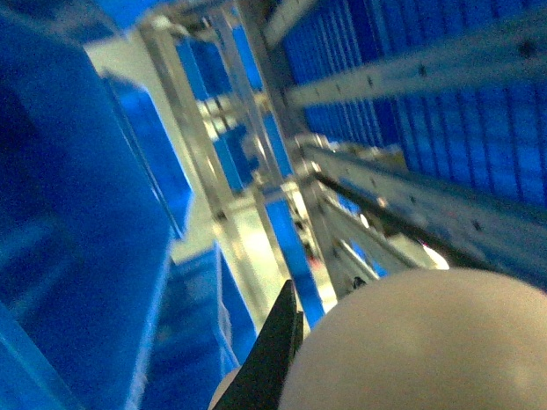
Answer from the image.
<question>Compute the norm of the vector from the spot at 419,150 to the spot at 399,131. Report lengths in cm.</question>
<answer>5.5</answer>
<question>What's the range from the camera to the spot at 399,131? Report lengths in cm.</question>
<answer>51.3</answer>
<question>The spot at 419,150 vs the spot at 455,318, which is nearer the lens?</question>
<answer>spot at 455,318</answer>
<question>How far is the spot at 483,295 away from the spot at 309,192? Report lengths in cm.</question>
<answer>90.8</answer>
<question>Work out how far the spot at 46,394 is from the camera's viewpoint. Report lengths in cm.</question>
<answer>20.1</answer>
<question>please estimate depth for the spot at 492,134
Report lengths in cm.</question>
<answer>33.6</answer>
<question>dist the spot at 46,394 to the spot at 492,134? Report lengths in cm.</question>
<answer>40.9</answer>
